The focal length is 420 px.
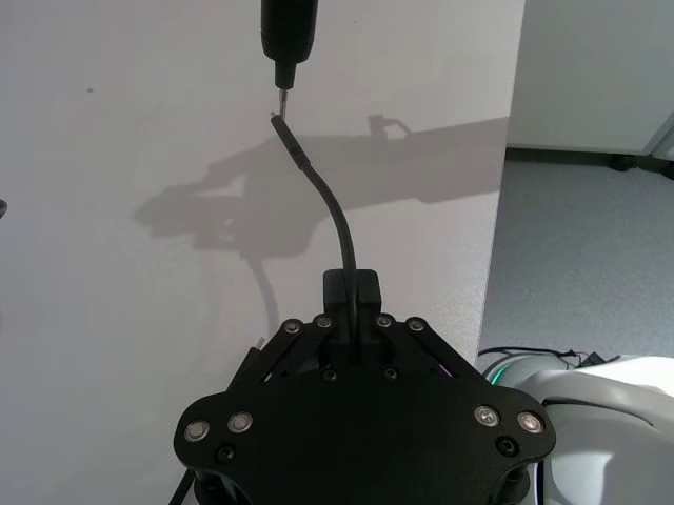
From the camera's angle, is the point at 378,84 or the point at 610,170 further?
the point at 610,170

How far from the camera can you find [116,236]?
26.0cm

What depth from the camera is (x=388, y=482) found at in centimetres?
8.8

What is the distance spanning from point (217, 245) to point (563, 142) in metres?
1.35

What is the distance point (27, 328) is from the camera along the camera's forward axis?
230mm

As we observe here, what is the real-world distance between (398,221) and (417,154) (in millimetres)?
58

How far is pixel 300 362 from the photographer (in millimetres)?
136

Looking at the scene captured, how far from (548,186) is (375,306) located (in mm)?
1351

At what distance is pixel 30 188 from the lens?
28.4 centimetres

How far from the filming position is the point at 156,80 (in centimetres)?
33.9

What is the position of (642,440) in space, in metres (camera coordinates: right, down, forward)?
(0.428, 0.257, 0.577)

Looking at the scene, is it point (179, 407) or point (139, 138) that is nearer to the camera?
point (179, 407)

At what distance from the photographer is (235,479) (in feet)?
0.29

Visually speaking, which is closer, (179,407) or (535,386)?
(179,407)

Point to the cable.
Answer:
(332, 205)

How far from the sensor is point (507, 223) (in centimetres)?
125.2

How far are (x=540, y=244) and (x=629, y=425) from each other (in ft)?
2.30

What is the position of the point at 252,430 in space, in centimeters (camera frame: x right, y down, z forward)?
(-2.0, 4.2, 9.9)
